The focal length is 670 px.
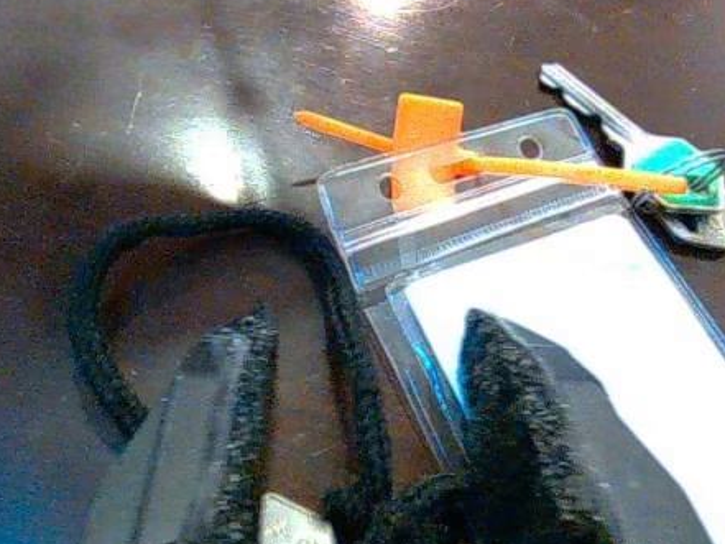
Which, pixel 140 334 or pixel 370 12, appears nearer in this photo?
pixel 140 334

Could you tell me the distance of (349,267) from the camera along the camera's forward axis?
11.8 centimetres

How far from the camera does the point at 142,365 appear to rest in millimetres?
109

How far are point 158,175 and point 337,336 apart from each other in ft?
0.156

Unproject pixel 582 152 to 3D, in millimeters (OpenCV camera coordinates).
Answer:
(46, -26, 144)

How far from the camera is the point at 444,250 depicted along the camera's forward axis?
0.385 feet

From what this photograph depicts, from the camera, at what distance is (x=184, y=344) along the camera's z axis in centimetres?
11.3

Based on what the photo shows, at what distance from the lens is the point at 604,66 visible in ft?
0.521

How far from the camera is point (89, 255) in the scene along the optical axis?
0.113 m

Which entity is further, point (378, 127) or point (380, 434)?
point (378, 127)

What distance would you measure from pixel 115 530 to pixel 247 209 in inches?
2.78

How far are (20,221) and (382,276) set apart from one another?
0.218ft

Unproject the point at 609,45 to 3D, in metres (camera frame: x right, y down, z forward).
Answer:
(0.059, -0.054, 0.163)

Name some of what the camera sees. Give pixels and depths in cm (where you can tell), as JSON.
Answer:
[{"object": "badge", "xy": [604, 313], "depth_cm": 12.6}, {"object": "black cord", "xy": [346, 336]}]

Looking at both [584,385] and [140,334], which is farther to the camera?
[140,334]

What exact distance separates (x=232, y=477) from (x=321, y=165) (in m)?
0.076

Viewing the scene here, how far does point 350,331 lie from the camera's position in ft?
0.367

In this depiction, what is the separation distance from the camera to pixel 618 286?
129 mm
